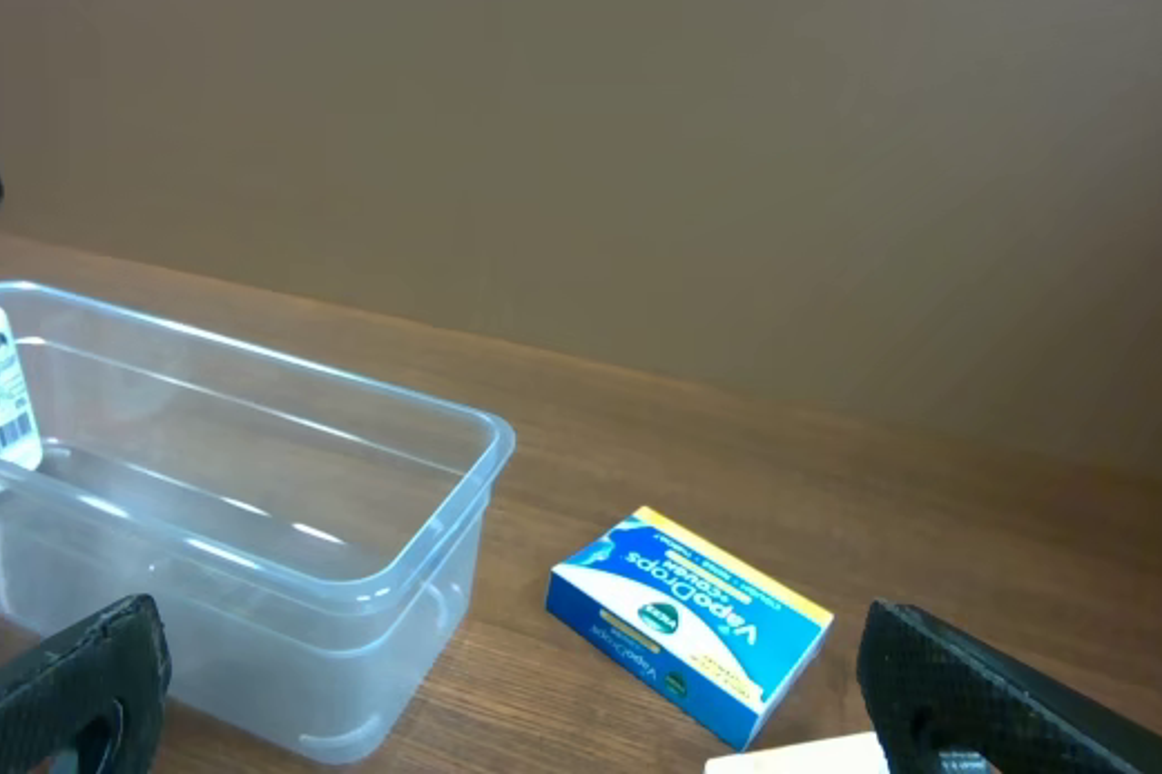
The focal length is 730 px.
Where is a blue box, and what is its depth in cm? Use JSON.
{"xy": [696, 621], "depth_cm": 32.9}
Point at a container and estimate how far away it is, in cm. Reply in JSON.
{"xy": [259, 487], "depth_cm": 39.6}
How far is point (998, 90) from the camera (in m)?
0.480
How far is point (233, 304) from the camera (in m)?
0.661
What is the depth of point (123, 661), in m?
0.083
